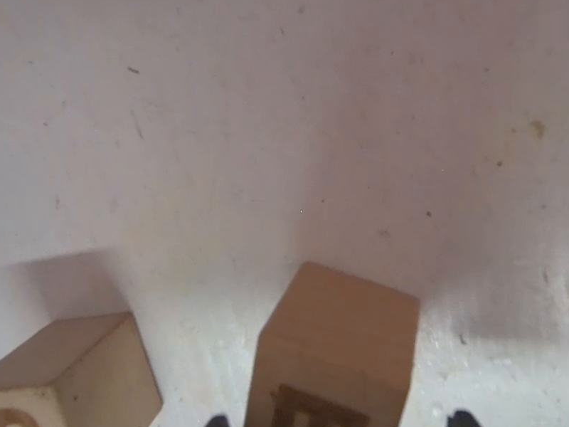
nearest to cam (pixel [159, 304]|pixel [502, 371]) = pixel [502, 371]
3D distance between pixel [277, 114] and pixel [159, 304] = 6.4 cm
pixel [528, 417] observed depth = 11.6 cm
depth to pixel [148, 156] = 12.8 cm
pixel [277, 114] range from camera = 11.3 cm
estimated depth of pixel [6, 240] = 15.3 cm
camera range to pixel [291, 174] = 11.6 cm
